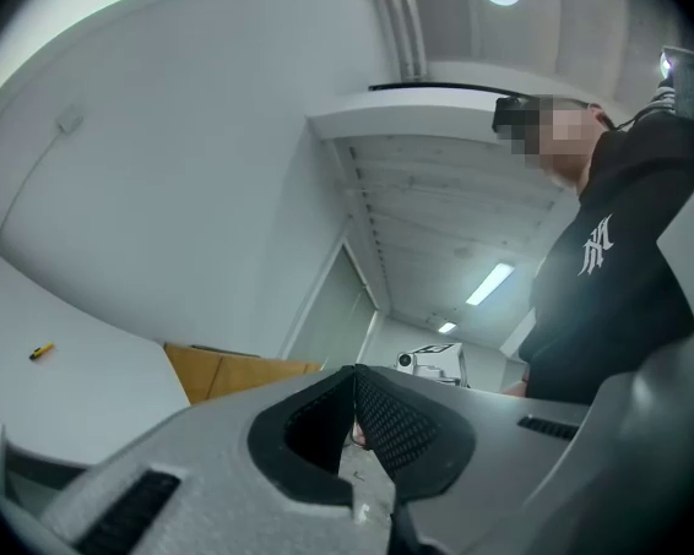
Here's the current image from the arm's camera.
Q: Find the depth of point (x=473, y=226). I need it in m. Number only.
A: 1.74
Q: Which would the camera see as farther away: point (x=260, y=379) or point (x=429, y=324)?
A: point (x=429, y=324)
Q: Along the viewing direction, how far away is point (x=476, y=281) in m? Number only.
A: 2.48
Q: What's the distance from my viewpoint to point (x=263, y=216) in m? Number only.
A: 1.14
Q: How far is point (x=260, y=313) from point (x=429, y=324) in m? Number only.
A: 4.48
